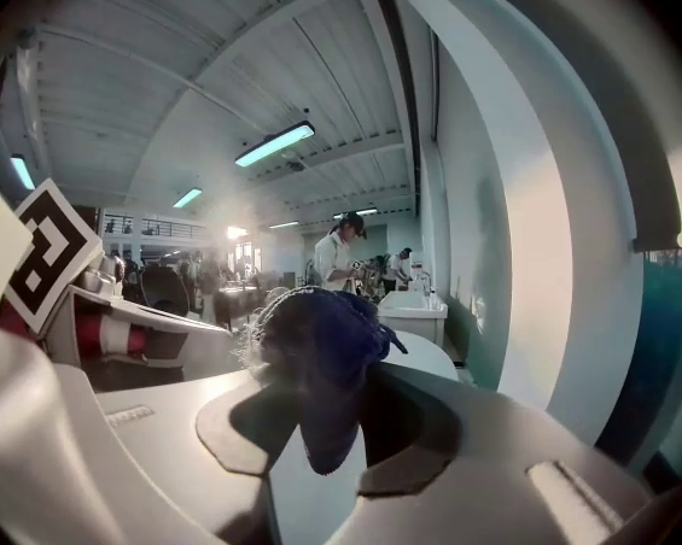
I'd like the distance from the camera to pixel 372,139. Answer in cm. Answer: approximately 225.8 cm
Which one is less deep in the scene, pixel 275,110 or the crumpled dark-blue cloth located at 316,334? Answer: the crumpled dark-blue cloth located at 316,334
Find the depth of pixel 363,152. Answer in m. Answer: approximately 2.340 m
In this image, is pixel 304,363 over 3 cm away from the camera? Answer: yes
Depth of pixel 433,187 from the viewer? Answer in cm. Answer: approximately 182.5 cm
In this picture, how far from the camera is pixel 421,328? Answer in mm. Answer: approximately 1217 mm
